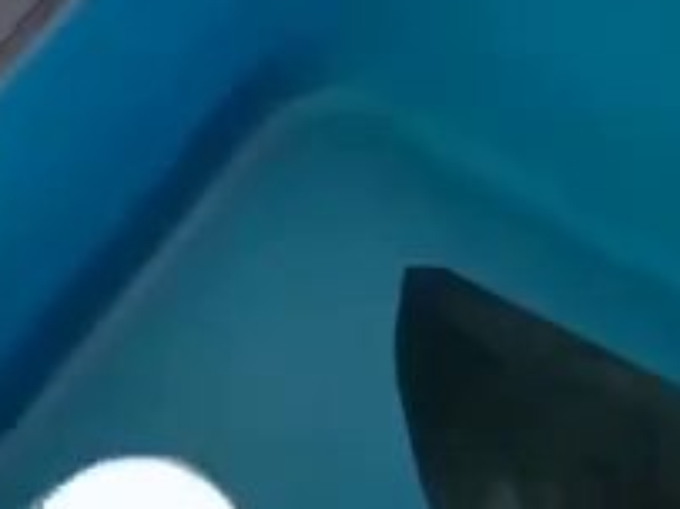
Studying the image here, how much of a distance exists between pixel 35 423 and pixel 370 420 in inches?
2.12

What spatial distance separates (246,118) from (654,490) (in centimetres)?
12.6

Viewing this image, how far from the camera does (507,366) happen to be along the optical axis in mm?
89

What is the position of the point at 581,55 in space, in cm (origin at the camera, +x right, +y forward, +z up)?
(3.4, 17.0, 3.0)

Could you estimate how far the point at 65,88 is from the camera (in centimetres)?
13.6

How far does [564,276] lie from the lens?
0.189 meters

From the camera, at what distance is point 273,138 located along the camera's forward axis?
195 mm

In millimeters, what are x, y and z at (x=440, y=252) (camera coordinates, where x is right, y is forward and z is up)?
(15, 190, 1)

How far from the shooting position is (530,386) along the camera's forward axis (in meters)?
0.087

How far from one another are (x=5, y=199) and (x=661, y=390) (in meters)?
0.088

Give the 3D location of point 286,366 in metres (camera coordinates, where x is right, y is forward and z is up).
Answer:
(-0.010, 0.182, -0.018)

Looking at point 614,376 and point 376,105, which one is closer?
point 614,376

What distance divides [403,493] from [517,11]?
0.075 metres

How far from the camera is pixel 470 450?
96mm

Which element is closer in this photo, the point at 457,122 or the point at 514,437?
the point at 514,437

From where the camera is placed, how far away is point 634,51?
0.164 m

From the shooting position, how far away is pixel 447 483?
101 mm

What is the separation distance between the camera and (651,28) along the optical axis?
15.8 centimetres

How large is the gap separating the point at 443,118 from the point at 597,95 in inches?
1.16

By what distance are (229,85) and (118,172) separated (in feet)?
0.084
